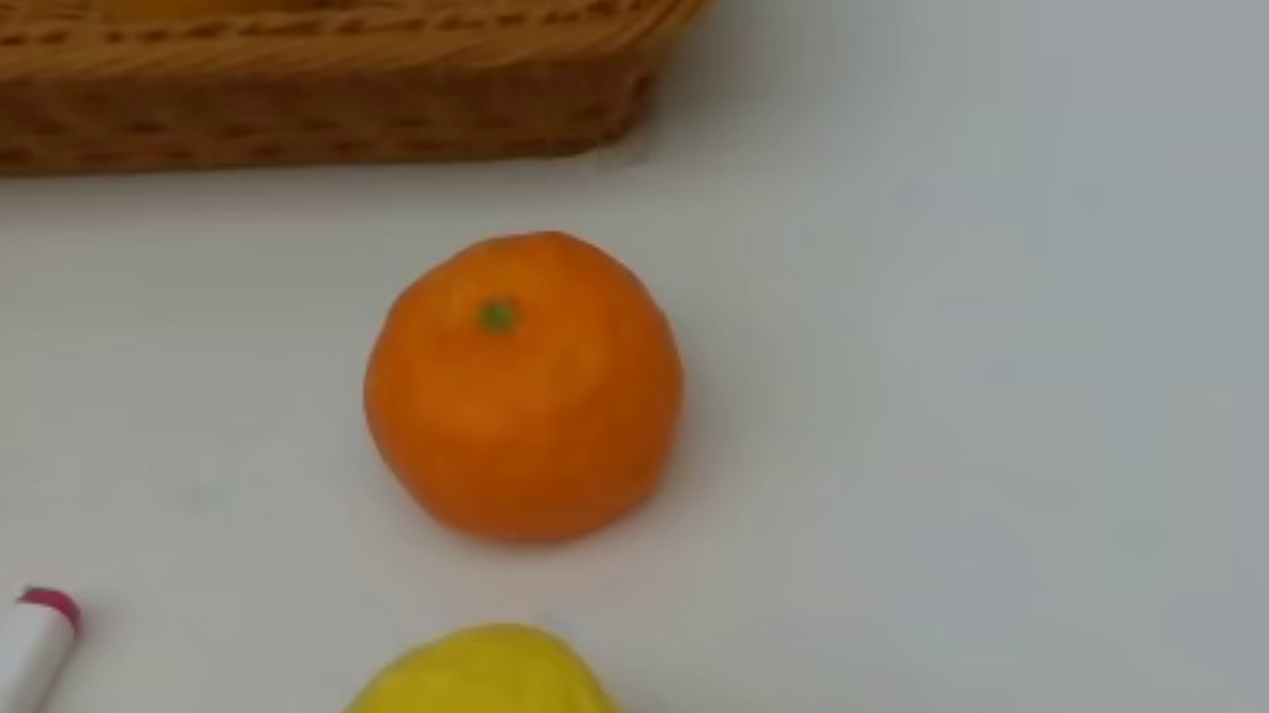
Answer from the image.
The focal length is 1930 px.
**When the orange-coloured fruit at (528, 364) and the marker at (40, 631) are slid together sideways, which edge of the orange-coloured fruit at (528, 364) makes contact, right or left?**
Left.

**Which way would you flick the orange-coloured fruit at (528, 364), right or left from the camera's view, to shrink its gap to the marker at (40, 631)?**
Left.

